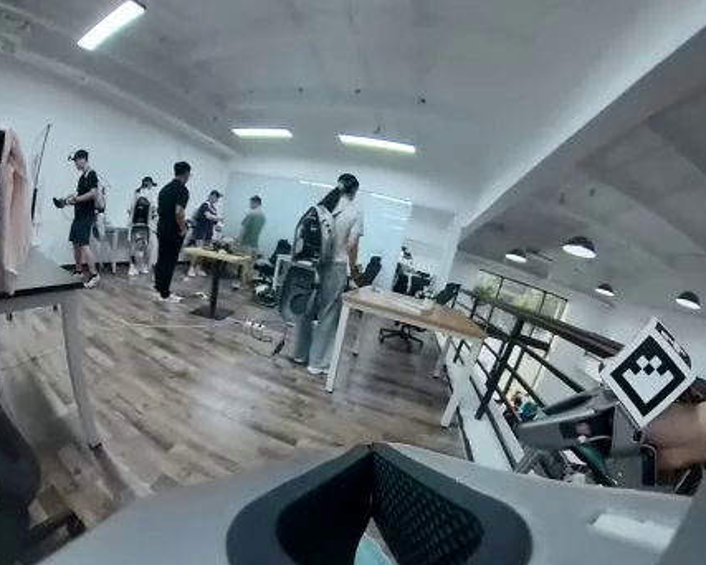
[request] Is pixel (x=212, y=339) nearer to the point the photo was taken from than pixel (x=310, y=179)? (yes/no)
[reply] yes
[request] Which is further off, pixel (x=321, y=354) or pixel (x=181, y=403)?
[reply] pixel (x=321, y=354)
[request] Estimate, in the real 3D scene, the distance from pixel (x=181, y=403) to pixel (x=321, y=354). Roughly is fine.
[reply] 1.1 m
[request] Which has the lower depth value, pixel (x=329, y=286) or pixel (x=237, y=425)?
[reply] pixel (x=237, y=425)
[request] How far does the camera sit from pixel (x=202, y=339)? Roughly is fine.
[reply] 2.1 m
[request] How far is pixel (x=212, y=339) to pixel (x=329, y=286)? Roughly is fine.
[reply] 1.3 m
